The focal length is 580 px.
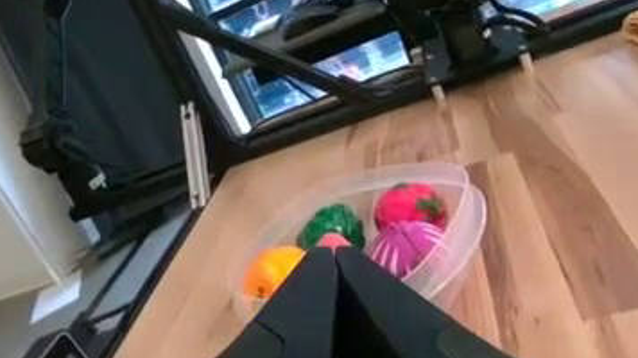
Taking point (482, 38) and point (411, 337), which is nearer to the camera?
point (411, 337)

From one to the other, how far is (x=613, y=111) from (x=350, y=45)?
28.70 inches

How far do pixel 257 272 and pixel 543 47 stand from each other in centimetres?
49.8

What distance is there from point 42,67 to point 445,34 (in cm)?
58.9

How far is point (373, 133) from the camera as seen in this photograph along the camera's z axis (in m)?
0.71

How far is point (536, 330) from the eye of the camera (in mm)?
330

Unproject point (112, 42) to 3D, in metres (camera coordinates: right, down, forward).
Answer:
(-1.231, -0.814, 3.379)

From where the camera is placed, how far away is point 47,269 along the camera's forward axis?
132.81 inches

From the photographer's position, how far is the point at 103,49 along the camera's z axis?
338.7 cm

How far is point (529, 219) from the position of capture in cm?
42.2

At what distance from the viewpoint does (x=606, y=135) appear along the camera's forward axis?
1.579 feet

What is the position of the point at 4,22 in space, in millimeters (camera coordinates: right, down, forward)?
(-1934, -964, 3442)

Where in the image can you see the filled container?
(377, 233)

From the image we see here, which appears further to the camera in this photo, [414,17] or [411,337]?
[414,17]

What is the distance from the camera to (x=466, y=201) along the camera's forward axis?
385 millimetres

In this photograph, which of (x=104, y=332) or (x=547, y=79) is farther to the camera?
(x=547, y=79)

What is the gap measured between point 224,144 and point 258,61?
0.13 metres

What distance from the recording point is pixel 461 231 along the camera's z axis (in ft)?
1.20
